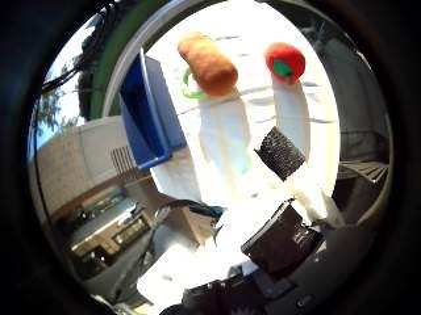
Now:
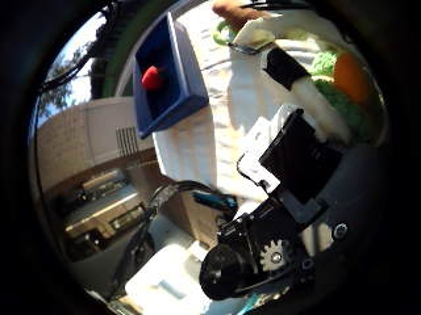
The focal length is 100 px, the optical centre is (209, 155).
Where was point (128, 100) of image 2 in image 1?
[117, 120]
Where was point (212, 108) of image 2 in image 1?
[189, 147]
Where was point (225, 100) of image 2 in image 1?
[198, 142]
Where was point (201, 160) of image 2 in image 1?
[189, 184]
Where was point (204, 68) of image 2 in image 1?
[180, 113]
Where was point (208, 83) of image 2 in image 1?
[184, 126]
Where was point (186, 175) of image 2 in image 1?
[179, 194]
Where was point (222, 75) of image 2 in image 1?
[194, 121]
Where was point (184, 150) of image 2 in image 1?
[175, 175]
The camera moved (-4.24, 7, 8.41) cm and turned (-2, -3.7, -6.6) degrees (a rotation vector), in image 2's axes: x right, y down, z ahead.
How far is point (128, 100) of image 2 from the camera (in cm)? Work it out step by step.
Match in image 1: (117, 120)
Lens distortion: too large to triangulate
Estimated depth ≈ 103.3 cm
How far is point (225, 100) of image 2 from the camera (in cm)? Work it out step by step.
Match in image 1: (198, 142)
Lens distortion: too large to triangulate
Estimated depth ≈ 19.6 cm
